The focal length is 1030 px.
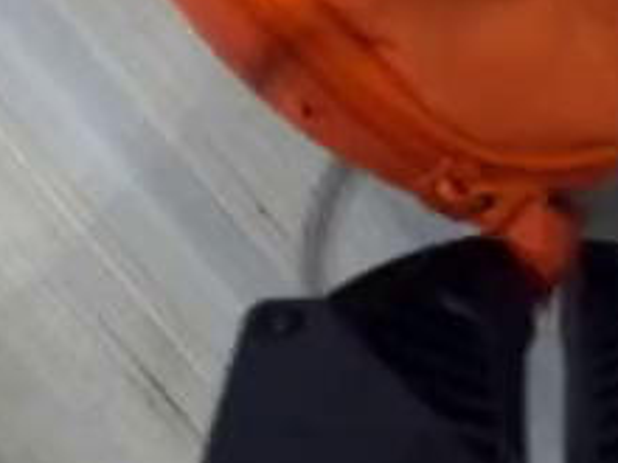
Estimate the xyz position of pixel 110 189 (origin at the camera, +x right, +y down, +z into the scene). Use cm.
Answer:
(-5.1, -1.2, 29.2)

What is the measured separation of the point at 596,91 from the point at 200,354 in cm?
14.8

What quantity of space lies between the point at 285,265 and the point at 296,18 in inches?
4.30

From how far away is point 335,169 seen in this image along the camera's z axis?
264 mm

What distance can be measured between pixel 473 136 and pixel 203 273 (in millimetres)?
123

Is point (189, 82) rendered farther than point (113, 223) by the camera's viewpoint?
No

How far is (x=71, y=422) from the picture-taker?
0.321 m

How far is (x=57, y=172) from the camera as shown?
296mm

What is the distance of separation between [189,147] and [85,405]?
8.7cm

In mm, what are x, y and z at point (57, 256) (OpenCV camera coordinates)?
(-67, 6, 305)

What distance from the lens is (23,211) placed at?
0.305m

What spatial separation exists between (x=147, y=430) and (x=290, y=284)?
0.066 metres

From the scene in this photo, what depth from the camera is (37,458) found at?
32.9 centimetres

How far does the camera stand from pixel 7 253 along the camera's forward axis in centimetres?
31.1

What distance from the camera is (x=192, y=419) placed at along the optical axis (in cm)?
30.4

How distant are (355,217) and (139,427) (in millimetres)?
95

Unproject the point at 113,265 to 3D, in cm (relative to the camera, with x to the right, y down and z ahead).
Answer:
(-5.1, 0.9, 29.9)

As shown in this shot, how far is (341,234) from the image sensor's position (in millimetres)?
268

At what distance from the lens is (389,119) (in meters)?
0.182

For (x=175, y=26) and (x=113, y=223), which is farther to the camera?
(x=113, y=223)
